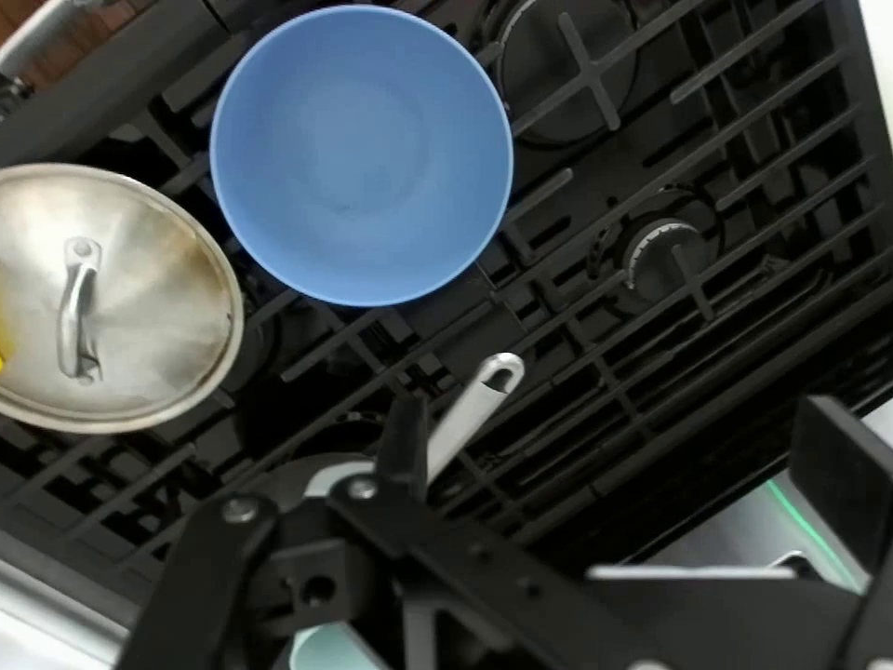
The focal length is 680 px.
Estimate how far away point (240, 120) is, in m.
0.38
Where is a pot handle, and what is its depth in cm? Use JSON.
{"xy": [75, 350], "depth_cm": 41.9}
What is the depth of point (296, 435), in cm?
54.9
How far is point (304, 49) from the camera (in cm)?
38.1
